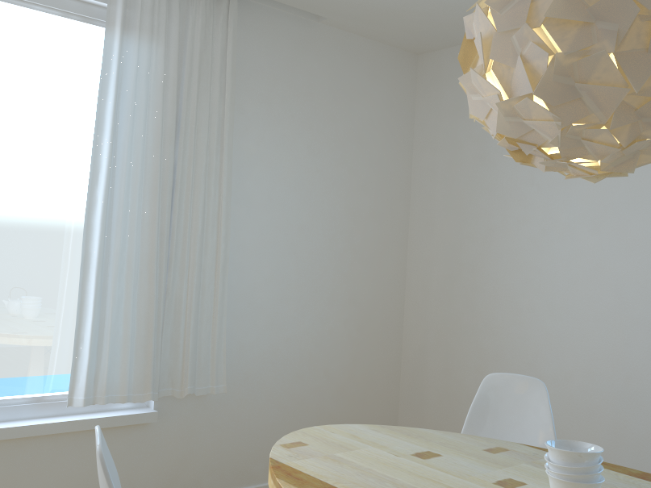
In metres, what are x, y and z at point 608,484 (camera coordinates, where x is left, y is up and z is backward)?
(-0.84, -0.71, -2.14)

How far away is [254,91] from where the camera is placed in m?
3.87

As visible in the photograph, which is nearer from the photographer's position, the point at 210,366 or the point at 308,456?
the point at 308,456

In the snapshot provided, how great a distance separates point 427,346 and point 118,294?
78.8 inches

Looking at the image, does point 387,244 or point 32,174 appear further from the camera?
point 387,244

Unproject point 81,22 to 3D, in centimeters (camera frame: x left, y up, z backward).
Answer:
(115, 105, -336)

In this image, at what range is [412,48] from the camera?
4533mm

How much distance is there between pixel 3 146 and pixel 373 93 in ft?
7.15

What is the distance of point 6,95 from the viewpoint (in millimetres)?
3170

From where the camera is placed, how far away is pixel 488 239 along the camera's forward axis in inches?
163

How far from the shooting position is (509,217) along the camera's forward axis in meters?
4.04

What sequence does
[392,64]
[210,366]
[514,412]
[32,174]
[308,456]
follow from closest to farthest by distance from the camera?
[308,456], [514,412], [32,174], [210,366], [392,64]

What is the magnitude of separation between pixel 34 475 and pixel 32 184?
1281 mm

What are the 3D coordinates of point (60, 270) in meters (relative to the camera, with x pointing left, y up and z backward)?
(1.22, -0.12, -3.35)

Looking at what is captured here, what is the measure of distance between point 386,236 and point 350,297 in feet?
1.53

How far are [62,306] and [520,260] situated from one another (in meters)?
2.39

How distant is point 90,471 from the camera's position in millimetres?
3388

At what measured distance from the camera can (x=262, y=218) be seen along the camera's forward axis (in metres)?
3.93

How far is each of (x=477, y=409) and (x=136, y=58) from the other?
7.27 ft

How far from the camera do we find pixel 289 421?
13.4 feet

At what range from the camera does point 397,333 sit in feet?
15.1

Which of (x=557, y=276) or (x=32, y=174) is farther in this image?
(x=557, y=276)

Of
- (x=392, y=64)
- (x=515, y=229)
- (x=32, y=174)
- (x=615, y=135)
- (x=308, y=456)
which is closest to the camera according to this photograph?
(x=615, y=135)
